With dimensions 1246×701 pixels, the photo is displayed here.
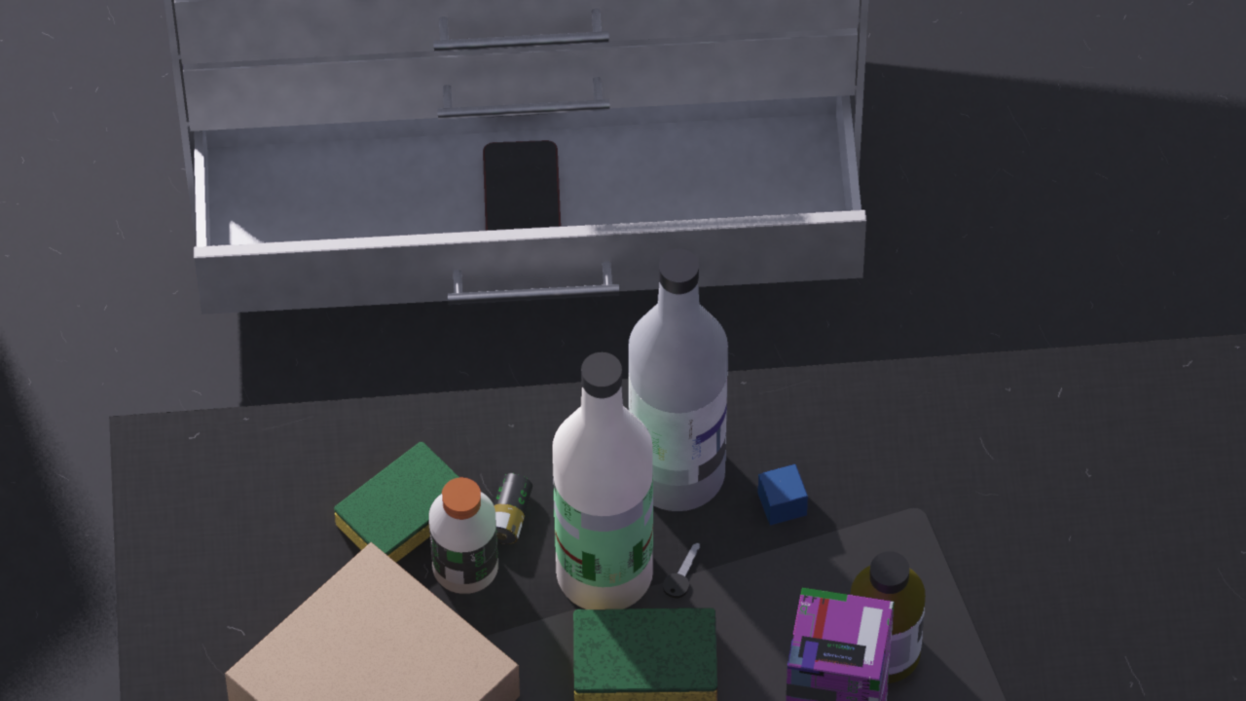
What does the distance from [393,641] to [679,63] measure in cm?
106.3

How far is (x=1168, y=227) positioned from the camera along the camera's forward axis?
17.983 feet

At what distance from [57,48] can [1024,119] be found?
0.967 meters

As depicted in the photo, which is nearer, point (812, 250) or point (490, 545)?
point (490, 545)

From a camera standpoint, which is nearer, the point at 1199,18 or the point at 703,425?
the point at 703,425

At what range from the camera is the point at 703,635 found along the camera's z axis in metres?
4.331

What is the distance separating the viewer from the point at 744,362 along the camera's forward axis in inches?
212.66

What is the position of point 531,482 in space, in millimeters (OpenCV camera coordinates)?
(-73, 104, 4425)

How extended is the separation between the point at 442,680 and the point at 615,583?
16.0cm

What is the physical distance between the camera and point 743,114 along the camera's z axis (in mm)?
5400

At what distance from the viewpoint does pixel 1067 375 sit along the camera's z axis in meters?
4.497

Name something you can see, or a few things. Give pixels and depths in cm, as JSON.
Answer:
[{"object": "battery", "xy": [511, 506], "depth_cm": 440.5}, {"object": "bottle", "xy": [463, 537], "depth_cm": 432.5}]

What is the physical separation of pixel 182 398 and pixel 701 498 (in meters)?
1.077

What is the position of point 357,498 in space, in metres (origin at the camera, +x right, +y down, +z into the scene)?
(-0.209, 0.117, 4.409)

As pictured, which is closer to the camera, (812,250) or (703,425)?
(703,425)

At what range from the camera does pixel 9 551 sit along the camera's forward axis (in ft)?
17.372

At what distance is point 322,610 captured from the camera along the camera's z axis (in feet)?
14.194

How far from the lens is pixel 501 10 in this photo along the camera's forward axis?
5135 mm
